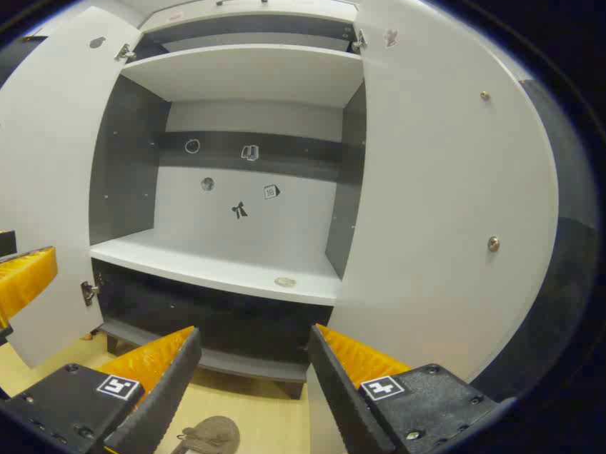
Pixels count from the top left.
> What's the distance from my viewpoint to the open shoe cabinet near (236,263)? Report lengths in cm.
Approx. 38.8 centimetres
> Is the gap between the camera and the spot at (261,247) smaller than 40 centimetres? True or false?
False
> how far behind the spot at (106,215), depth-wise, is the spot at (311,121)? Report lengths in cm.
Approx. 20.4 centimetres
